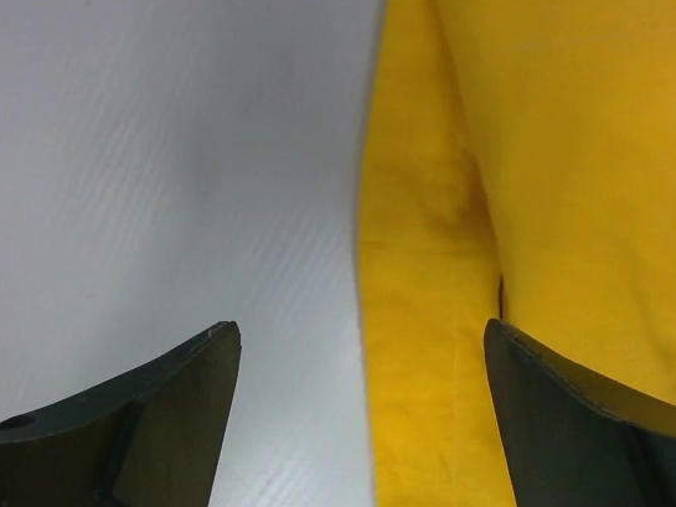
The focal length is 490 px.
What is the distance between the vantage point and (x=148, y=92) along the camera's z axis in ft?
0.59

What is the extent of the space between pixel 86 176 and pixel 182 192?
0.04 meters

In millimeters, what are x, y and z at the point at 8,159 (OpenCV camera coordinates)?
(-121, -34, 182)

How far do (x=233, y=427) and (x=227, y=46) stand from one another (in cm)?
16.6

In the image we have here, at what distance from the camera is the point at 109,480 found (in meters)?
0.07

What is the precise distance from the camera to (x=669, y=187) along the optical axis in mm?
207

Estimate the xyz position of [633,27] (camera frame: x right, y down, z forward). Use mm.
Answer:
(114, -87, 184)

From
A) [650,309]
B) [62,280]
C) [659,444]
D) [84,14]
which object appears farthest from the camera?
[650,309]

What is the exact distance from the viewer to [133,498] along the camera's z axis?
0.267ft

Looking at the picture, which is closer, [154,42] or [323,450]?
[154,42]

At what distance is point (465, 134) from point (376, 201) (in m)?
0.04

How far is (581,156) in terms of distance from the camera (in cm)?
19.8

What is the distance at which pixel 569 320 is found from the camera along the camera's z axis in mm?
224

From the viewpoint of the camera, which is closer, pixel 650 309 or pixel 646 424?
pixel 646 424

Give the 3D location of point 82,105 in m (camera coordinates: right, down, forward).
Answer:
(-0.092, -0.053, 0.178)

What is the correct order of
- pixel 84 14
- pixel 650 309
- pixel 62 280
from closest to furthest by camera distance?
pixel 84 14 → pixel 62 280 → pixel 650 309

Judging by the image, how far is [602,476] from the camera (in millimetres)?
72

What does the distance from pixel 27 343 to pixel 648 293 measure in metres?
0.28

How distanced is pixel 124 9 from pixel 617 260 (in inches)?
8.83

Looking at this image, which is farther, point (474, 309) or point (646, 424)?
point (474, 309)

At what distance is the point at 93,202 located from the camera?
19.0cm

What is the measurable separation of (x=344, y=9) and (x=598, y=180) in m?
0.13

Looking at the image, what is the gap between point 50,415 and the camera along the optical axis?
7.9 centimetres
